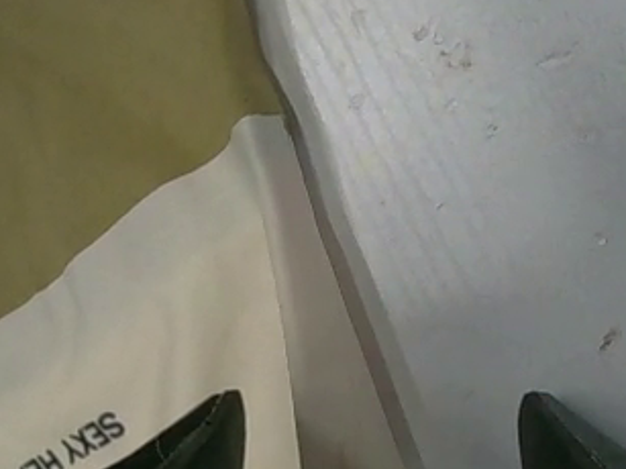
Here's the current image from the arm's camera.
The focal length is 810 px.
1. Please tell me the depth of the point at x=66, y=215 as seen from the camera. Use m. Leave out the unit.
0.199
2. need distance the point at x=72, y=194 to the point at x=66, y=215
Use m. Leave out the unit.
0.005
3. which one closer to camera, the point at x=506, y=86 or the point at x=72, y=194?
point at x=506, y=86
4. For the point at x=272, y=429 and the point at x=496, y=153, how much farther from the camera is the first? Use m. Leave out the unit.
0.027
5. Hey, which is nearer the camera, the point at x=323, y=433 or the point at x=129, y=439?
point at x=323, y=433
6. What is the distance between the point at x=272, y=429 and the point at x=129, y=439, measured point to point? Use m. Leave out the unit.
0.041
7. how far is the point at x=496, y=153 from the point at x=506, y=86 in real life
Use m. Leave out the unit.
0.012
